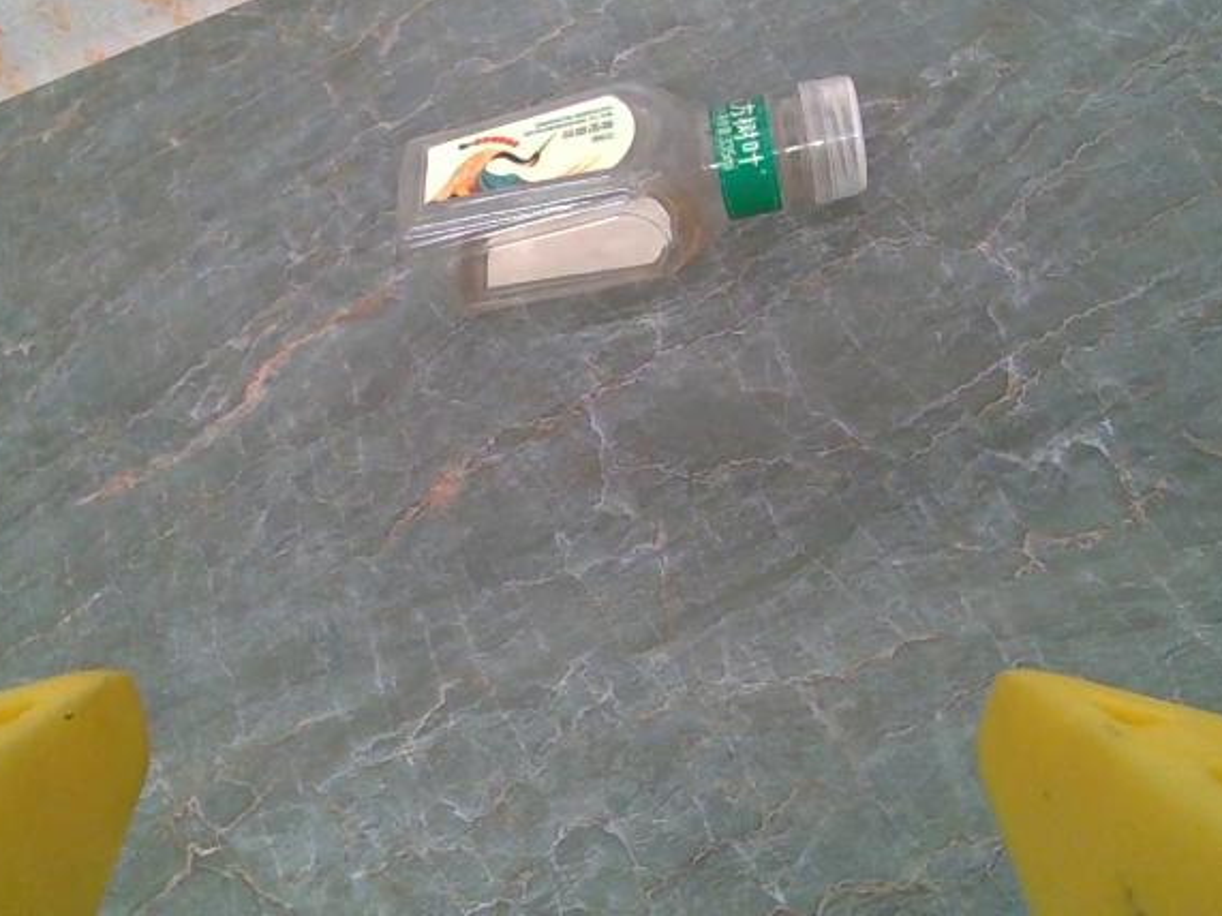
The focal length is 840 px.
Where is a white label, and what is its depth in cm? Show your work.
Location: (585, 135)
Edge pixels: (427, 183), (635, 124)
Apparent span = sqrt((635 - 427)^2 + (183 - 124)^2) = 216 px
Real span: about 7.6 cm
Distance from the camera = focal length * real span / apparent span = 840 * 7.6 / 216 = 29.6 cm
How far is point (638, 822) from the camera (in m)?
0.242
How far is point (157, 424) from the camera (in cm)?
37.9
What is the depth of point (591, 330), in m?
0.320
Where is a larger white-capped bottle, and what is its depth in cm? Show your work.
Location: (596, 189)
Edge pixels: (401, 228), (860, 136)
Apparent span = sqrt((860 - 401)^2 + (228 - 136)^2) = 468 px
Real span: about 15.7 cm
Distance from the camera = focal length * real span / apparent span = 840 * 15.7 / 468 = 28.2 cm
